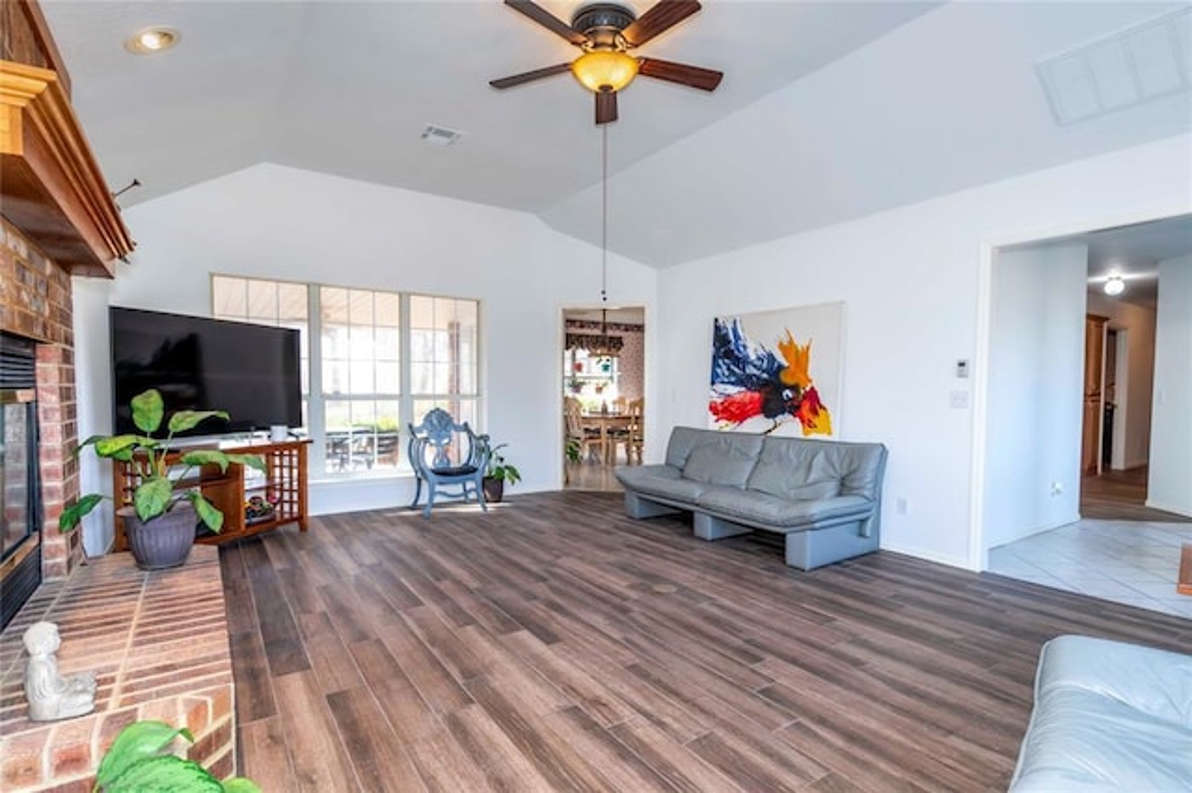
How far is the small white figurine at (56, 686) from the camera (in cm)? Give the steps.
Edges: (52, 622), (52, 722)
Real size: about 26.6 cm
Apparent size = 722 - 622 = 100 px
Focal length: about 580 px
Distance = focal length * real size / apparent size = 580 * 26.6 / 100 = 154.3 cm
